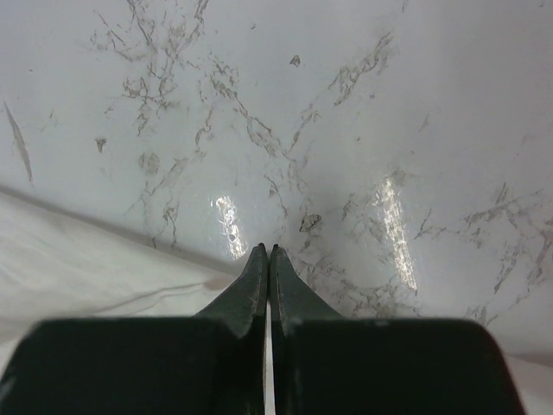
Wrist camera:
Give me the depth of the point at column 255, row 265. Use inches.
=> The depth is 4.7 in.
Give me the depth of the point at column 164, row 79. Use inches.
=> The depth is 7.1 in.
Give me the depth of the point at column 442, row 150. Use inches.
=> The depth is 6.4 in.
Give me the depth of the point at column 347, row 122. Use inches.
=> The depth is 6.6 in.
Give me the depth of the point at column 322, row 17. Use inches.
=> The depth is 6.4 in.
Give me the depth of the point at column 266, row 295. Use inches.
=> The depth is 3.9 in.
